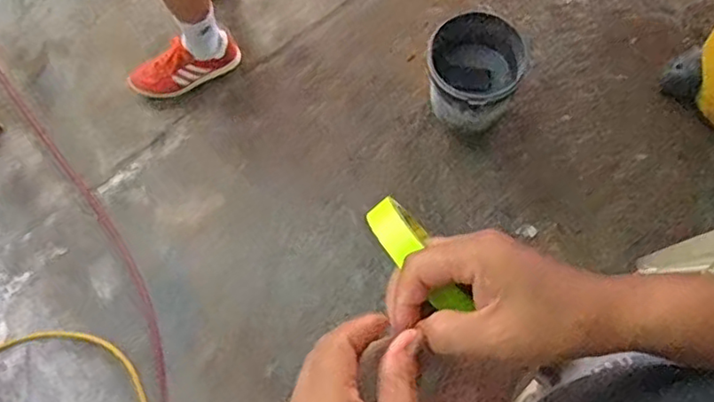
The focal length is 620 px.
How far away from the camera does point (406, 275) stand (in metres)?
0.35

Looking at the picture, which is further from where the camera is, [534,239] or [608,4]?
[608,4]

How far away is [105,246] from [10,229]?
0.25m

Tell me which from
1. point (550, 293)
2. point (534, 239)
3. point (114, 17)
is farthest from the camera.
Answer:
point (114, 17)

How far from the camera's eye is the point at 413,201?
5.321 feet

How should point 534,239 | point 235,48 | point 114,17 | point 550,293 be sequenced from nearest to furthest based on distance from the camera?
point 550,293
point 534,239
point 235,48
point 114,17

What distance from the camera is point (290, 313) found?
159.7 centimetres

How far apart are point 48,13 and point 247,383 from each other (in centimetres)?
119.8

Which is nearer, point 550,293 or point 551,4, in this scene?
point 550,293

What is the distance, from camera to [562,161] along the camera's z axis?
155.8cm

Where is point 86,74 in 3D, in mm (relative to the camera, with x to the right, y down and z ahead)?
(-744, -354, 1785)

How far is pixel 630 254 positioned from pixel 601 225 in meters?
0.11

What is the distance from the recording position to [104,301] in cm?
155.7

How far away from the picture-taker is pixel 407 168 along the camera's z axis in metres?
1.63

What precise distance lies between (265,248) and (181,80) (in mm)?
505

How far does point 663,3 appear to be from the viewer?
174.8 cm

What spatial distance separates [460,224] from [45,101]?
1.16 meters

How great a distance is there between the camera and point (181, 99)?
5.641 feet

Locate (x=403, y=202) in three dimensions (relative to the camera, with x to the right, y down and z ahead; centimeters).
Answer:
(12.4, 0.4, 162.2)

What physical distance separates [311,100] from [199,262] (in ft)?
1.67

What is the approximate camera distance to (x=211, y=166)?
67.83 inches

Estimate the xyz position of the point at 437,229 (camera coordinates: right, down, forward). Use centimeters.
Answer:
(21.4, 7.4, 161.2)
